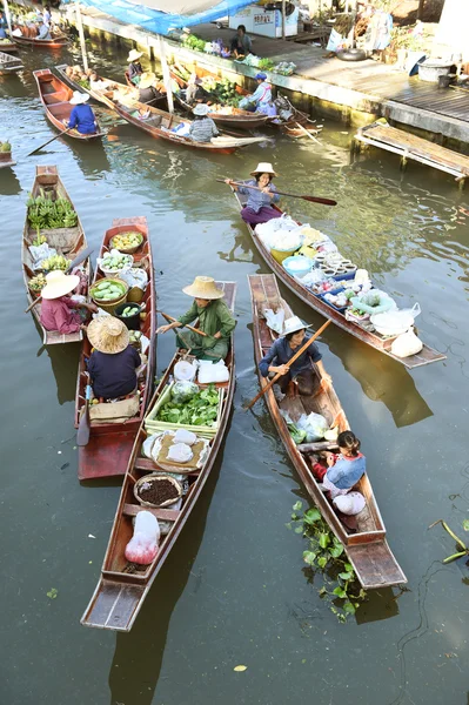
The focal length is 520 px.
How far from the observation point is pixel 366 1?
1844cm

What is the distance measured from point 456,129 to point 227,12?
8.46m

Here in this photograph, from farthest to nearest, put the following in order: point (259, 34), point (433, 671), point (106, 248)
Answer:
point (259, 34) > point (106, 248) > point (433, 671)

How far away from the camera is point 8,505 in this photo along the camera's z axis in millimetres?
6023

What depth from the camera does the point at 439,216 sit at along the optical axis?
465 inches

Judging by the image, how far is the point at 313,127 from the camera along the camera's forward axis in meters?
15.9

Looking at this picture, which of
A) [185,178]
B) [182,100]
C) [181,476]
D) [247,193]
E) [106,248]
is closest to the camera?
[181,476]

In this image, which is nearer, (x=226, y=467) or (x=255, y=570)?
(x=255, y=570)

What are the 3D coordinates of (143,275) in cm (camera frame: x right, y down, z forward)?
(-150, -128, 864)

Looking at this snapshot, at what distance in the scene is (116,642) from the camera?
4812 mm

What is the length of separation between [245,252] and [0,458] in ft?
20.9

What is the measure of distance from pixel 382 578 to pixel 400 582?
0.51 feet

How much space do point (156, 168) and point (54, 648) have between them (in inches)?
486

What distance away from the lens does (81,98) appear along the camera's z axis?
1451 cm

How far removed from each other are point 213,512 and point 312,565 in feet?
4.17

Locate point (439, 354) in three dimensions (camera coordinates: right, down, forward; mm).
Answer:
(2804, 24, 7137)

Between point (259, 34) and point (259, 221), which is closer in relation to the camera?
point (259, 221)

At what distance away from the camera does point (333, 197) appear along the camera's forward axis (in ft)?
41.3

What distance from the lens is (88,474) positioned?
19.4ft

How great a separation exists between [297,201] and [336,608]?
31.2 feet

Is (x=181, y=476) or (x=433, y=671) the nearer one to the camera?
(x=433, y=671)

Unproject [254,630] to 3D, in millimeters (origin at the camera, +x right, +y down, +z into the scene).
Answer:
(189, 2635, 4934)

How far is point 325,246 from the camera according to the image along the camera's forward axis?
932cm
